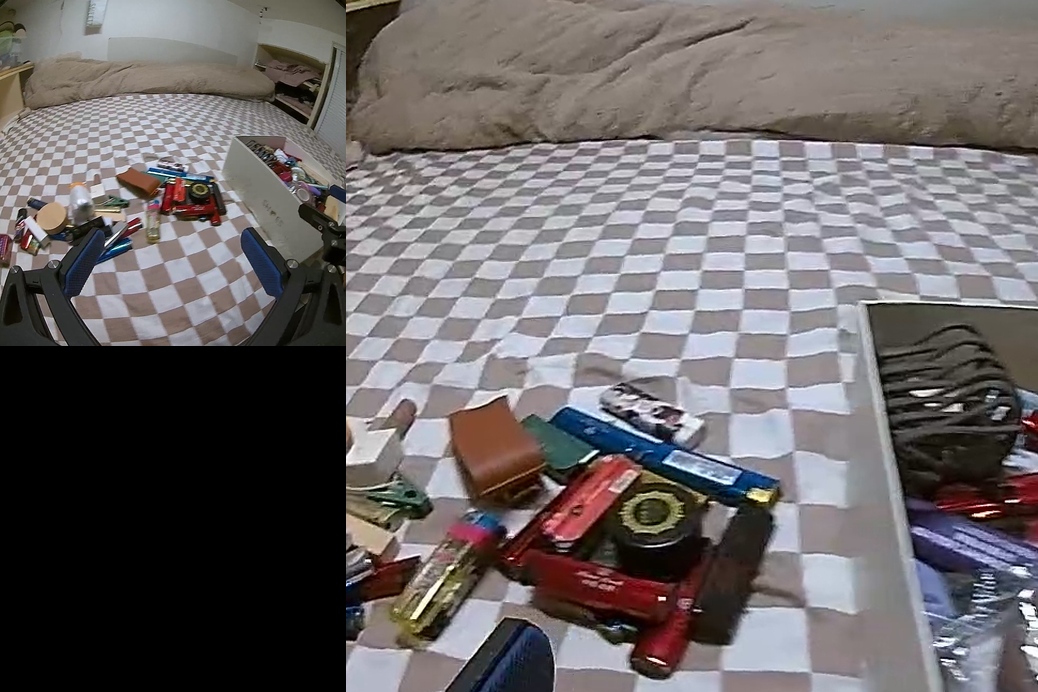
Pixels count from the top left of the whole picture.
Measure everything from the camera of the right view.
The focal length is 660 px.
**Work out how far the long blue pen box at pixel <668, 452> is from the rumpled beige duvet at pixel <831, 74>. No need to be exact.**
I get 805 mm.

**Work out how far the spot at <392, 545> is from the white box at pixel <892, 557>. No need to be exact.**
I get 285 mm.

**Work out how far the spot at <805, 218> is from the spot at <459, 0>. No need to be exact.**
I get 820 mm.

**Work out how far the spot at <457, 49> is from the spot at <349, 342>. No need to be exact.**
I get 687 mm.

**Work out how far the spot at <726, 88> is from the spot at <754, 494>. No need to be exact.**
I get 827 mm.

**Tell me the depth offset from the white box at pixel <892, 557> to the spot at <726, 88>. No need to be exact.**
The spot at <726, 88> sits 823 mm further back.

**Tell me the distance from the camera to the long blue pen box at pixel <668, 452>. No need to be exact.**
It's roughly 390 mm from the lens.

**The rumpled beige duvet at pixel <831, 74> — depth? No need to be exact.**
Roughly 983 mm.

